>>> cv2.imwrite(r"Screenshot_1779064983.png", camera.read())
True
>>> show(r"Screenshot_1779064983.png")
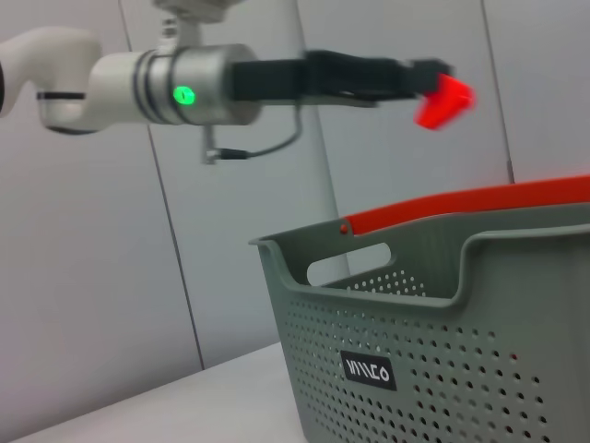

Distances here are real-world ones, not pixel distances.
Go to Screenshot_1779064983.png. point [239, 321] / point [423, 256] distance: 37.7 cm
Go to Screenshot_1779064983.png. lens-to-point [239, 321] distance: 88.9 cm
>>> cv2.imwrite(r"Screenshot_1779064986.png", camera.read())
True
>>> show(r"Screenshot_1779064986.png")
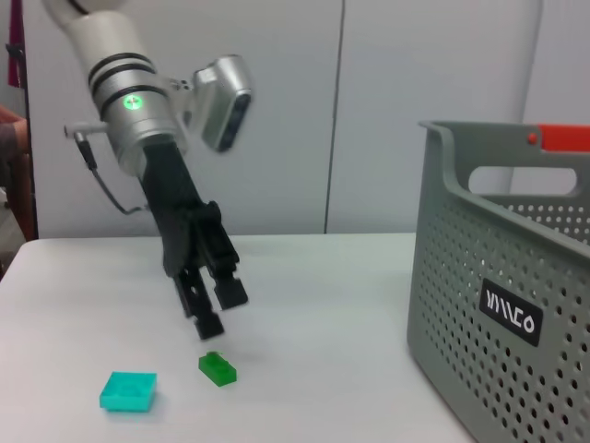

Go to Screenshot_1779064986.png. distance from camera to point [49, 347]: 46.0 cm
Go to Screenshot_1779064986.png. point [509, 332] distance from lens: 32.9 cm
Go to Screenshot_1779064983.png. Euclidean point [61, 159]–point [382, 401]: 59.3 cm
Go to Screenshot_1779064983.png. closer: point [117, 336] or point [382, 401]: Point [382, 401]
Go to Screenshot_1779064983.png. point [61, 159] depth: 77.7 cm
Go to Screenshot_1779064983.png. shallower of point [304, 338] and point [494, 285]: Point [494, 285]
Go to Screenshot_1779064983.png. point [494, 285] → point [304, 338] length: 21.1 cm
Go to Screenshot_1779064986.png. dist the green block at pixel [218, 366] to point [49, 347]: 14.4 cm
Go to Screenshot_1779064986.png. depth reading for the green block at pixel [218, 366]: 43.2 cm
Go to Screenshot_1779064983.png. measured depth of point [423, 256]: 61.8 cm
